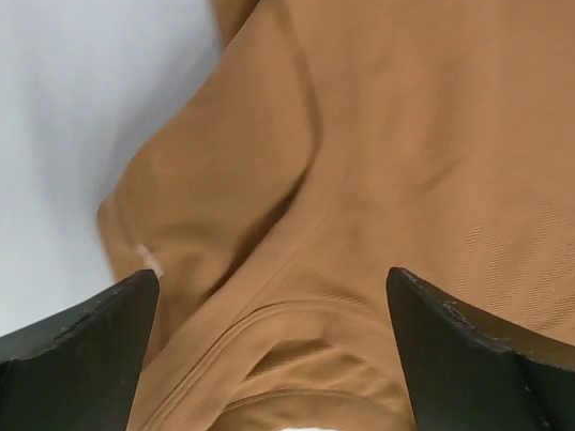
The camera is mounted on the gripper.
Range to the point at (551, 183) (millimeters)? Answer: 224mm.
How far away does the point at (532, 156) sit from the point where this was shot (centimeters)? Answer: 21.9cm.
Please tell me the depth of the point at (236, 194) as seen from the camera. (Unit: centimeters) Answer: 18.5cm.
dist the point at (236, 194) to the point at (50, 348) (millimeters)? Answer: 116mm.
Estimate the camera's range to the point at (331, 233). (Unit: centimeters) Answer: 20.4cm.
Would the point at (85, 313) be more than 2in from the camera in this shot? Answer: Yes.
